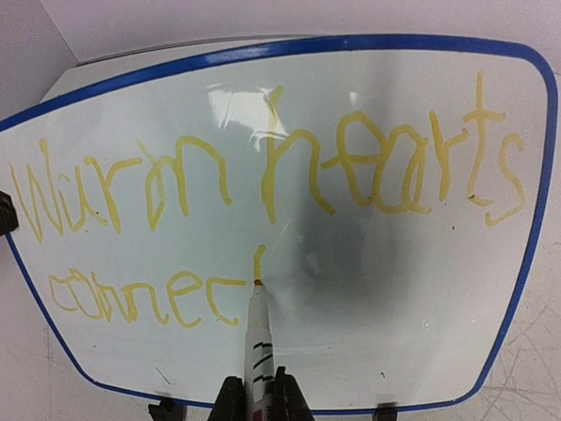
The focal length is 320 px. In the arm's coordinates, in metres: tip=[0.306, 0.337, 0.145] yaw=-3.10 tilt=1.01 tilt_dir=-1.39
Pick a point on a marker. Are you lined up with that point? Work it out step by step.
Marker: pixel (259, 374)
Spot straight below the gripper: (297, 392)
Gap right in the picture ≈ 0.000 m
Gap up in the picture ≈ 0.004 m
Picture right, in the arm's axes = (cos(yaw), sin(yaw)) = (cos(-3.10), sin(-3.10)) = (-0.999, -0.042)
Picture up, in the arm's axes = (-sin(yaw), cos(yaw)) = (0.042, -0.999)
Move = gap right × picture right + gap up × picture up = 0.000 × (-0.999, -0.042) + 0.004 × (0.042, -0.999) = (0.000, -0.004) m
Target = tip + move = (0.306, 0.337) + (0.000, -0.004) = (0.306, 0.333) m
Distance to move = √(0.000² + (-0.004)²) = 0.004 m
Lined up (within 0.02 m)? 0.004 < 0.02, so yes
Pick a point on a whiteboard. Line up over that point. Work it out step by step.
Whiteboard: pixel (368, 173)
Spot straight below the gripper: (297, 392)
Gap right in the picture ≈ 0.043 m
Gap up in the picture ≈ 0.073 m
Picture right, in the arm's axes = (cos(yaw), sin(yaw)) = (cos(-3.10), sin(-3.10)) = (-0.999, -0.042)
Picture up, in the arm's axes = (-sin(yaw), cos(yaw)) = (0.042, -0.999)
Move = gap right × picture right + gap up × picture up = 0.043 × (-0.999, -0.042) + 0.073 × (0.042, -0.999) = (-0.040, -0.075) m
Target = tip + move = (0.306, 0.337) + (-0.040, -0.075) = (0.266, 0.262) m
Distance to move = √((-0.040)² + (-0.075)²) = 0.085 m
Lined up already (within 0.02 m)? 0.085 ≥ 0.02, so no
